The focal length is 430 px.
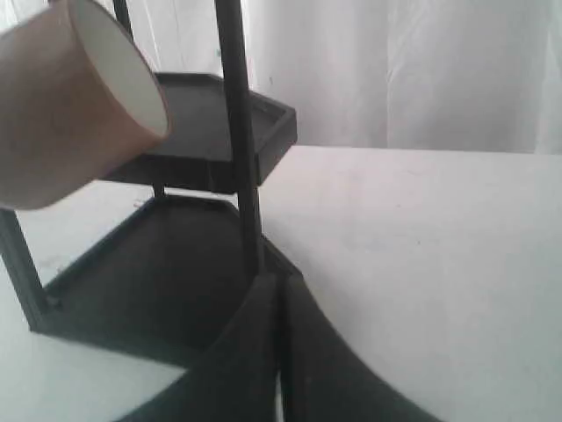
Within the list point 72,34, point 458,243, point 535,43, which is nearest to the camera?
point 72,34

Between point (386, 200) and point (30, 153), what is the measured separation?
16.76 inches

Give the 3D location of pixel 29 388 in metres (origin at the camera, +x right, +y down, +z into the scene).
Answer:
(-0.197, 0.154, 0.343)

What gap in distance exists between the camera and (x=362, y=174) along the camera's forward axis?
0.629 m

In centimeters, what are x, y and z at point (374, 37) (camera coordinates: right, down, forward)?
(15.1, -24.6, 69.6)

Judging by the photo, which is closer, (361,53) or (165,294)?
(165,294)

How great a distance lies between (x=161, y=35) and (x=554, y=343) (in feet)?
2.453

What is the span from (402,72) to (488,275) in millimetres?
407

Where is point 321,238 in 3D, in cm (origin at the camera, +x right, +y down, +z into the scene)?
(4.7, 5.3, 48.9)

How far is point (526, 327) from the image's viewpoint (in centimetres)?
34.5

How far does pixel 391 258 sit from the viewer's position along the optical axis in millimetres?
443

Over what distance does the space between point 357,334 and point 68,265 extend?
1.115ft

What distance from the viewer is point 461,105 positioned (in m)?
0.699

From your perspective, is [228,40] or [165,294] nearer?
[228,40]

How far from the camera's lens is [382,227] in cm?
49.7

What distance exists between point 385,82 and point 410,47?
64 millimetres

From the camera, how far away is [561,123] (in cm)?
66.7

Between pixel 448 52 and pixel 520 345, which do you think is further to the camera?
pixel 448 52

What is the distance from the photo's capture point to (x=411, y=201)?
1.775ft

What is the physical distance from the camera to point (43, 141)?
0.211 m

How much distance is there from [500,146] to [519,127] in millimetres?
39

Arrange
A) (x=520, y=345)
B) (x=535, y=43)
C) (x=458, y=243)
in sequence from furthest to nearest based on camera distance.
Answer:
(x=535, y=43) → (x=458, y=243) → (x=520, y=345)

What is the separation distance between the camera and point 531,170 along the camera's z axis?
22.89 inches
